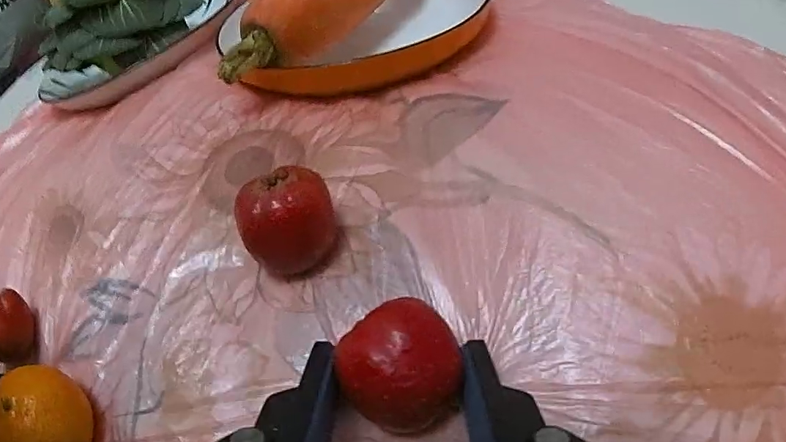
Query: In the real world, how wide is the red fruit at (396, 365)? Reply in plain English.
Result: The real width of the red fruit at (396, 365) is roughly 0.031 m.
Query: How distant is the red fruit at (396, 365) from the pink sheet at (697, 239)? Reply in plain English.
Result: The pink sheet at (697, 239) and the red fruit at (396, 365) sit about 0.112 m from each other.
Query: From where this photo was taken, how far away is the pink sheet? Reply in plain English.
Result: From the viewpoint of this photo, the pink sheet is 0.131 m away.
